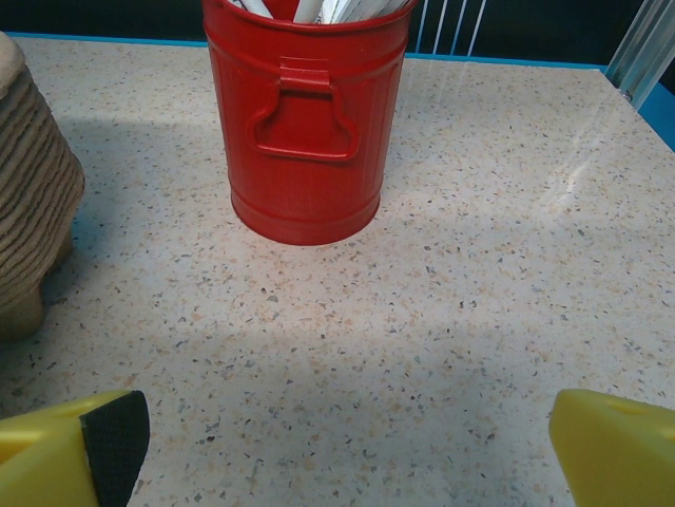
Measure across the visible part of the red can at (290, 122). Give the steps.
True size ≈ 8.0 cm
Edge pixels: (222, 122), (391, 122)
Apparent size = 391 − 222 = 169 px
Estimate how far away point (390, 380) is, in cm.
18.0
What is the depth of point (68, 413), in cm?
7.8
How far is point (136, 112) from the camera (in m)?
0.304
